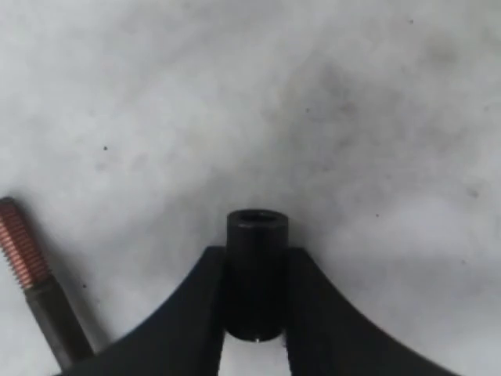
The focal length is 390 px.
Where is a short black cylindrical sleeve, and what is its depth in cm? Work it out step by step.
Location: (257, 276)
Edge pixels: (251, 340), (257, 209)
Apparent size = √((257 - 251)² + (340 - 209)²) = 131 px
Real size ≈ 3.6 cm
Depth = focal length · real size / apparent size = 390 · 3.6 / 131 = 10.7 cm
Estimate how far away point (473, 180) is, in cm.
12.2
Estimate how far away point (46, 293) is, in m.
0.12
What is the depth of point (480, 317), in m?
0.13
